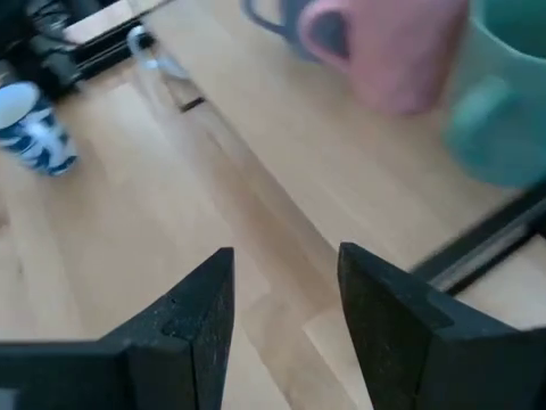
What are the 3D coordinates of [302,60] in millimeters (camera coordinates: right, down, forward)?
(25, -126, 328)

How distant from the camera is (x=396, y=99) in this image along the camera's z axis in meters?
0.27

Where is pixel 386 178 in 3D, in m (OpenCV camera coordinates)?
(0.075, -0.018, 0.254)

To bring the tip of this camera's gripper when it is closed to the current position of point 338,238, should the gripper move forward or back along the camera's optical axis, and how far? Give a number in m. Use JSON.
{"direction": "forward", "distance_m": 0.127}

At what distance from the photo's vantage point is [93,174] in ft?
1.61

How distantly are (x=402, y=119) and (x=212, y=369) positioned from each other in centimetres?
25.0

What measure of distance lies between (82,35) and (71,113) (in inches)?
7.84

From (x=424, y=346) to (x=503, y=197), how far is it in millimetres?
208

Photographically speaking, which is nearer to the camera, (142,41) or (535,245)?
(535,245)

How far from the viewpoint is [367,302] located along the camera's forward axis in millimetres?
86

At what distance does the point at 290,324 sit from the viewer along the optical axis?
35.8 centimetres

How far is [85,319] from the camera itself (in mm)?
384

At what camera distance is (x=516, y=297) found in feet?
1.14

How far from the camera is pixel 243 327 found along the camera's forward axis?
36.1 cm

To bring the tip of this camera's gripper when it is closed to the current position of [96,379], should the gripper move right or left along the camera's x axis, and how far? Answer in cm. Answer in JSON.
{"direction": "left", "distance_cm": 2.1}

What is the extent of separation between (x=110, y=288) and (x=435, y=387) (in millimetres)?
399

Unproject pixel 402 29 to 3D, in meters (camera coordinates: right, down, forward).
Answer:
(0.075, -0.102, 0.220)

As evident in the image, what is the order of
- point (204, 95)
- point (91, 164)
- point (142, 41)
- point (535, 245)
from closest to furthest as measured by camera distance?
point (204, 95) < point (535, 245) < point (91, 164) < point (142, 41)

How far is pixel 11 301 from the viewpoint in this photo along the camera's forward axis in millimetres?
406

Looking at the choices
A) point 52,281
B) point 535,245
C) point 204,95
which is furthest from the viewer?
point 52,281

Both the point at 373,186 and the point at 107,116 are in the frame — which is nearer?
the point at 373,186

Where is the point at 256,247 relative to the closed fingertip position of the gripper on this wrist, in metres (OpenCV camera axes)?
(-0.022, 0.028, 0.294)

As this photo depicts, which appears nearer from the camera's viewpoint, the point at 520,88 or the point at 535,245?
the point at 520,88

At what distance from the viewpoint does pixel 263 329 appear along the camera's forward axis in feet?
1.17

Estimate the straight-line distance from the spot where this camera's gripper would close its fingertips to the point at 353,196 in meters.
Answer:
0.15

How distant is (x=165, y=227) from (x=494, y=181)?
330mm

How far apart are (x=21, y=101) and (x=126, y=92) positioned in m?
0.17
